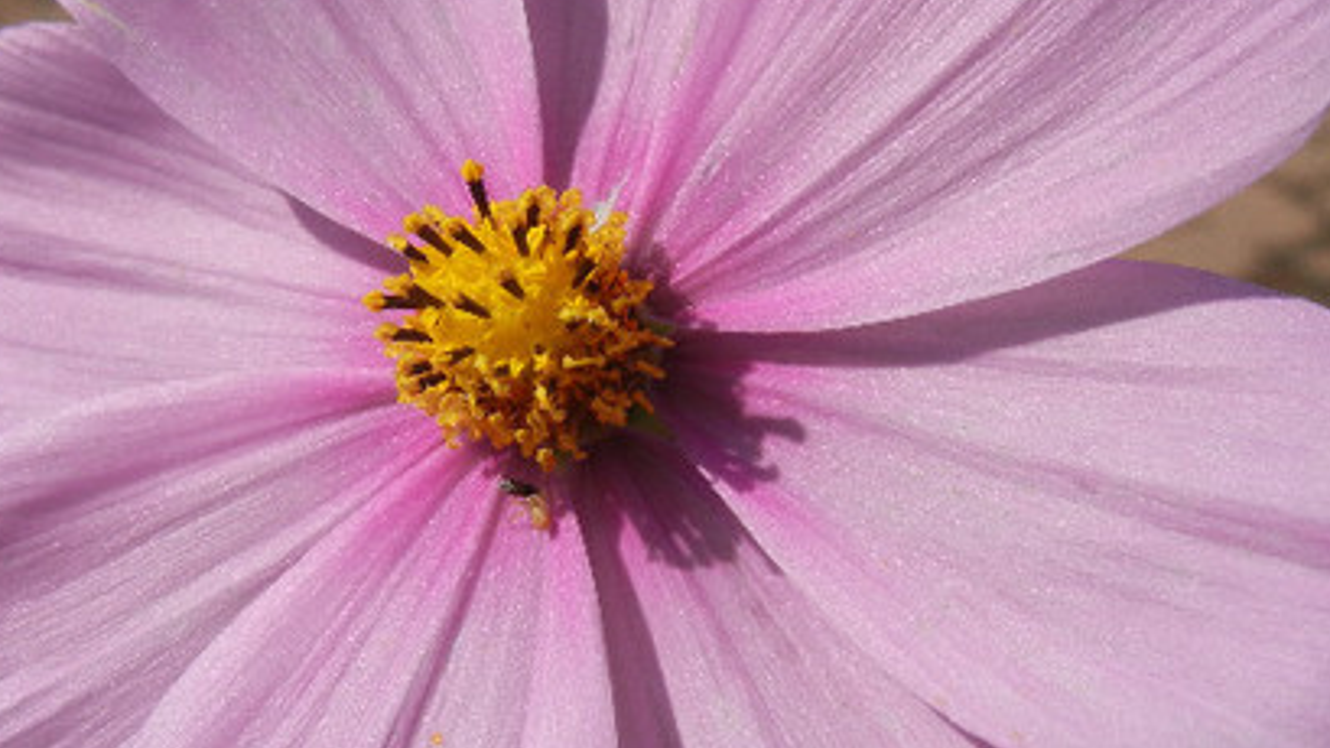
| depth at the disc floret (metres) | 0.125 |
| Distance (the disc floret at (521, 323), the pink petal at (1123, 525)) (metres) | 0.031 |
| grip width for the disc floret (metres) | 0.014 |
